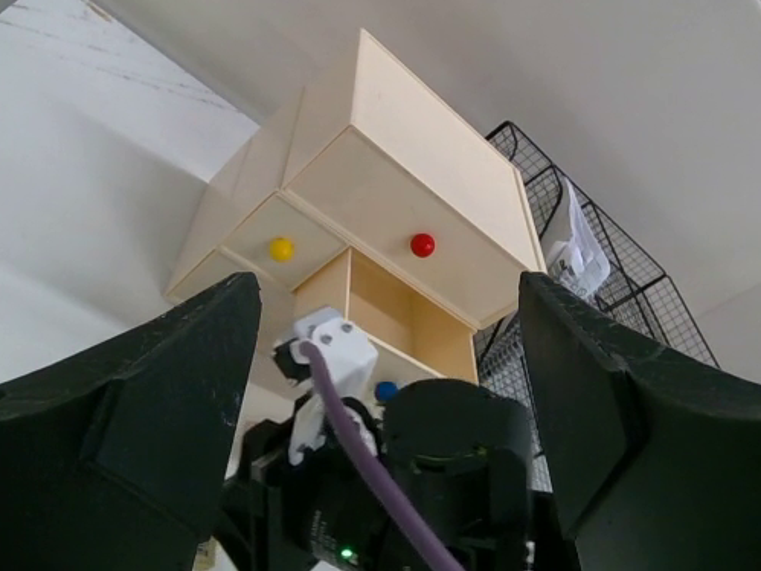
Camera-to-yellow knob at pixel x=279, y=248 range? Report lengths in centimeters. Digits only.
46.6
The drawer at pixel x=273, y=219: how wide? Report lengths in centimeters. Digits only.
7.0
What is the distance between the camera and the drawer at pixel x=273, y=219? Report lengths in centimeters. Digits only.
45.4
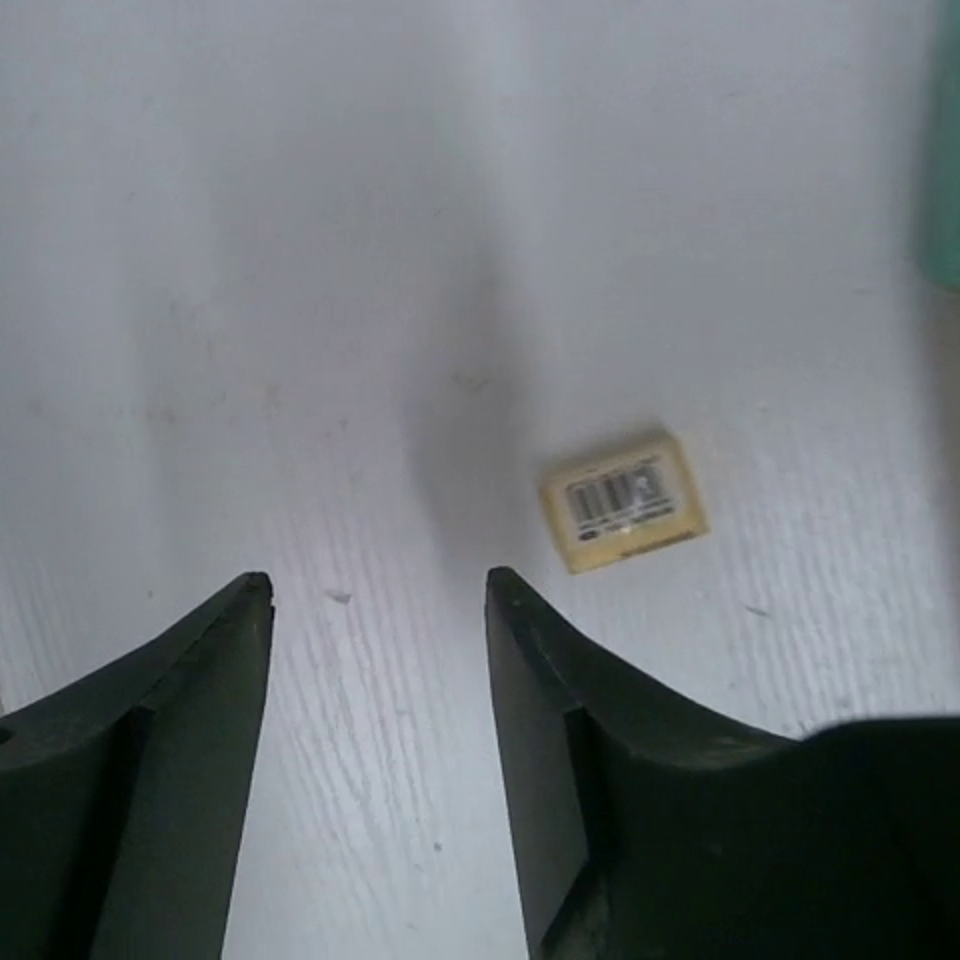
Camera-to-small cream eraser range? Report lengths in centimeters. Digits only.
18.4
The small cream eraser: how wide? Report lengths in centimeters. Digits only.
3.4
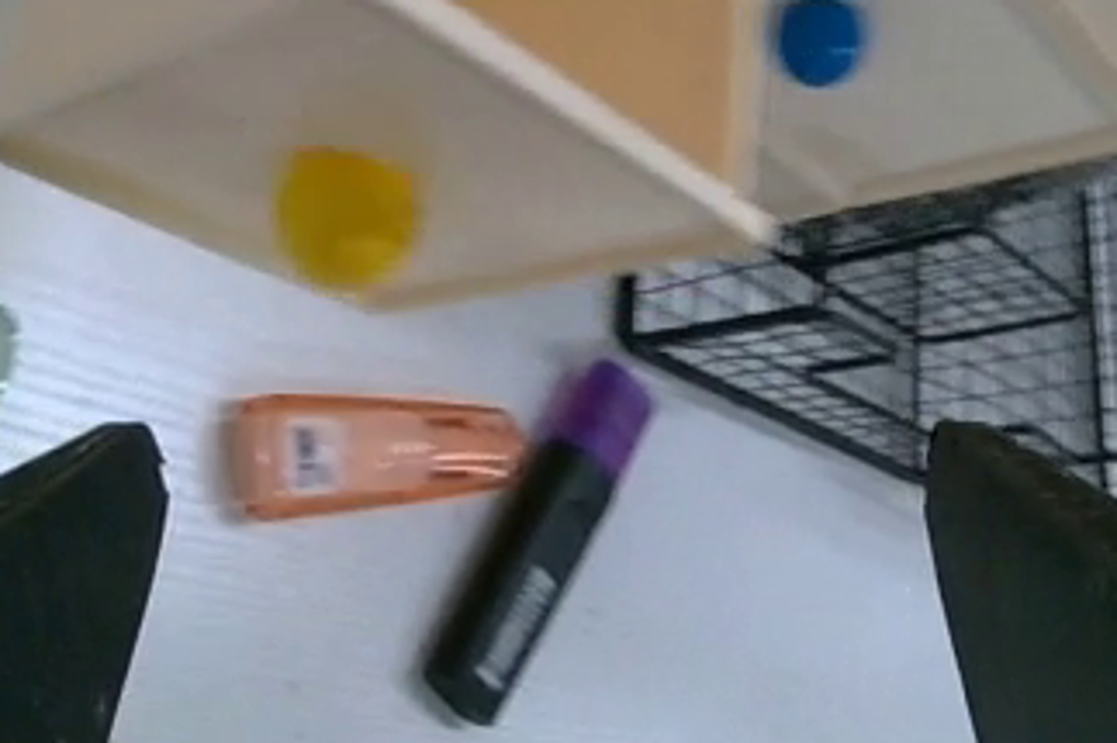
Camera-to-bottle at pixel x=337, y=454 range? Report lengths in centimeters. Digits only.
29.8
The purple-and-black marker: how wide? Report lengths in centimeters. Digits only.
2.4
